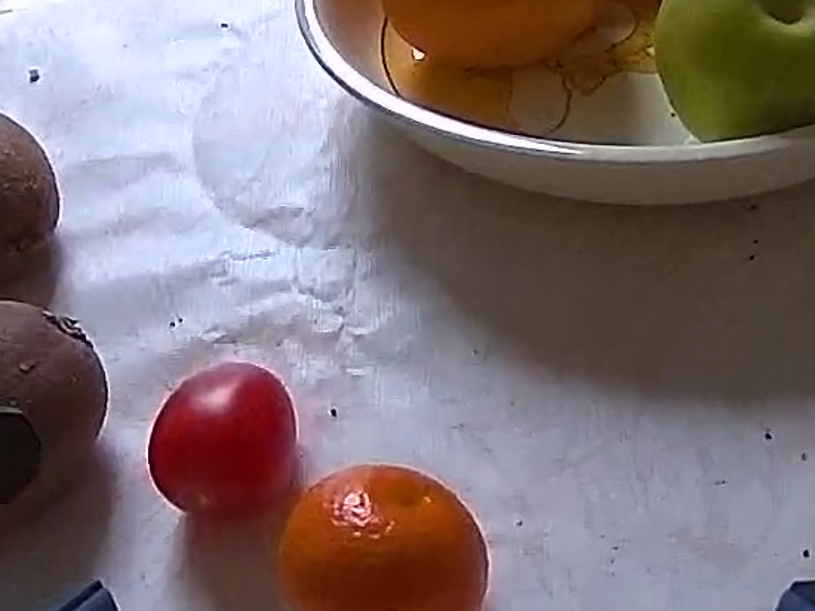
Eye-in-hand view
Measure the width of the small glossy red tomato seen at x=228, y=427 from the image. Use mm. 30 mm.
How far back from the lens is the small glossy red tomato seen at x=228, y=427? Use mm. 219 mm.
